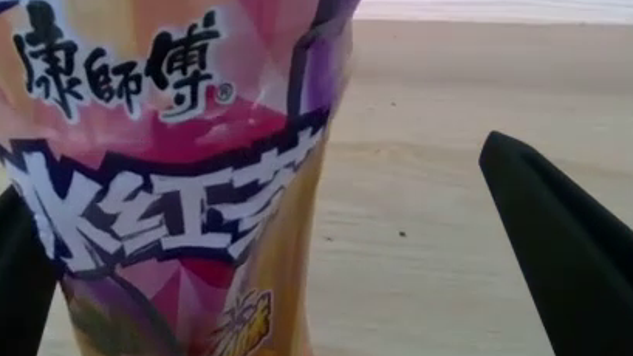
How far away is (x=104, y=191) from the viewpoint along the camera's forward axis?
2.47 inches

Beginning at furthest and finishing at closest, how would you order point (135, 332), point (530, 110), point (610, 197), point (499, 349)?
1. point (530, 110)
2. point (610, 197)
3. point (499, 349)
4. point (135, 332)

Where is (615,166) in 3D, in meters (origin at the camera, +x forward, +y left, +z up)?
(0.293, -0.158, 0.006)

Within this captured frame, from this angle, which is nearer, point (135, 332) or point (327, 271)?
point (135, 332)

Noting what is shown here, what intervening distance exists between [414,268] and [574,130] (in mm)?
155

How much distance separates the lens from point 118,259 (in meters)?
0.069

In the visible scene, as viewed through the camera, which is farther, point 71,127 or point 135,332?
point 135,332

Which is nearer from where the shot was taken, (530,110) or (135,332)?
(135,332)

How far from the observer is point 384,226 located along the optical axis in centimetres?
25.2

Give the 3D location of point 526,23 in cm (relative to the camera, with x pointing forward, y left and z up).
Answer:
(44.5, -17.3, 12.9)

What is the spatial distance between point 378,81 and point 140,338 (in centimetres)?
31.0

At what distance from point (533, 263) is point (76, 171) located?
0.285 feet

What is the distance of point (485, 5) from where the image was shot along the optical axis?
441mm

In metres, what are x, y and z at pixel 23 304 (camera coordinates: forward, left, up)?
(0.081, 0.050, -0.022)

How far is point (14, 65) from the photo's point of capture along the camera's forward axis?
0.055 meters

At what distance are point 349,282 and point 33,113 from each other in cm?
18.1

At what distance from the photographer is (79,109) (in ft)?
0.187

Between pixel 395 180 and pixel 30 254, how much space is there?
0.216 metres

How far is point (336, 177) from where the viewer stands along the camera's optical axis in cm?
28.0

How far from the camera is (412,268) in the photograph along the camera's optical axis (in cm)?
23.1

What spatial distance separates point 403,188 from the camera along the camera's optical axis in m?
0.274

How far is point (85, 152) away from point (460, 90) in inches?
12.81

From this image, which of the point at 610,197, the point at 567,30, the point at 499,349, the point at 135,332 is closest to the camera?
the point at 135,332
